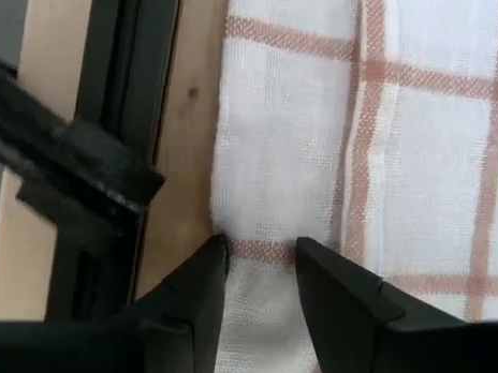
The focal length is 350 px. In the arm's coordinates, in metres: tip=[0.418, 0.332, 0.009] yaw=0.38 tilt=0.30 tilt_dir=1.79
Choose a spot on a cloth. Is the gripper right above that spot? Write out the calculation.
Cloth: pixel (395, 145)
Going straight down, the gripper lands at: (264, 256)
Gap right in the picture: about 0.042 m
Gap up in the picture: about 0.035 m
Picture right, in the arm's axes = (cos(yaw), sin(yaw)) = (cos(0.38), sin(0.38)) = (0.929, 0.371)
Picture up, in the arm's axes = (-sin(yaw), cos(yaw)) = (-0.371, 0.929)
Move = gap right * picture right + gap up * picture up = 0.042 * (0.929, 0.371) + 0.035 * (-0.371, 0.929) = (0.026, 0.048) m
Target = tip + move = (0.418, 0.332) + (0.026, 0.048) = (0.444, 0.380) m
Length of the move = sqrt(0.026^2 + 0.048^2) = 0.055 m
Lined up (within 0.02 m)? 0.055 >= 0.02, so no
